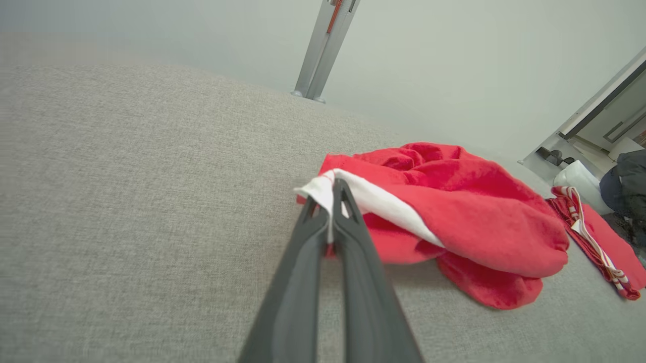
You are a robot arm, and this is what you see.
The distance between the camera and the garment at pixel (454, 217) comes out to 15 cm.
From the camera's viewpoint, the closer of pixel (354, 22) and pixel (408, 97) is pixel (354, 22).
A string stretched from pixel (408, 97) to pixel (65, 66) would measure 73 cm.
